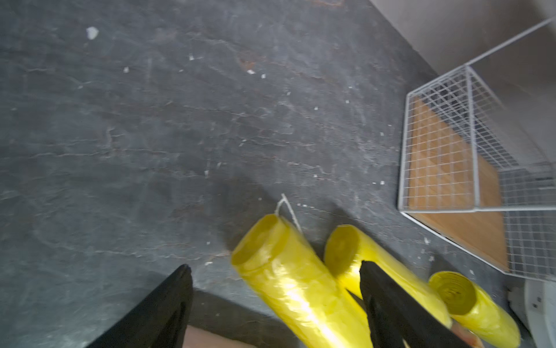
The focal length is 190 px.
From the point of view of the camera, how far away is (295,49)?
24.4cm

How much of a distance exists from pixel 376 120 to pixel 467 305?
238 millimetres

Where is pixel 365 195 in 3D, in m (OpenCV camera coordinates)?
(0.113, 0.034, 0.248)

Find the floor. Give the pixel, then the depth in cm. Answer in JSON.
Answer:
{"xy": [150, 135], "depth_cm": 15.6}

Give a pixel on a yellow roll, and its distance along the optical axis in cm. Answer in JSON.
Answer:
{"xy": [295, 286], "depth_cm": 13.4}

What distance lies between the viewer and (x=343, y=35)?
293 mm

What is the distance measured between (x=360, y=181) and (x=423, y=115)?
18.7 cm

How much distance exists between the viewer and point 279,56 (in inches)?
9.10

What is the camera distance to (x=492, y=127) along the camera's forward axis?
501 mm

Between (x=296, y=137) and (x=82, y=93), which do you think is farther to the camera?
(x=296, y=137)

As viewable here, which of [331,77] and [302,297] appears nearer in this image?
[302,297]

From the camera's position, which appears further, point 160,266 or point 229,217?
point 229,217

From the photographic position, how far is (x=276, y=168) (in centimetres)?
20.0

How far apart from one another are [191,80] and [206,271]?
15.6 centimetres

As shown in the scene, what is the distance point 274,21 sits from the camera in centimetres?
23.8

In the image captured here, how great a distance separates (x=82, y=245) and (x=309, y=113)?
22.3cm

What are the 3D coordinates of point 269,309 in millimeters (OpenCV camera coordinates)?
(-7, 116, 169)

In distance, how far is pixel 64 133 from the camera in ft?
0.438

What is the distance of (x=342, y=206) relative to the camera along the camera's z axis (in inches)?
8.97
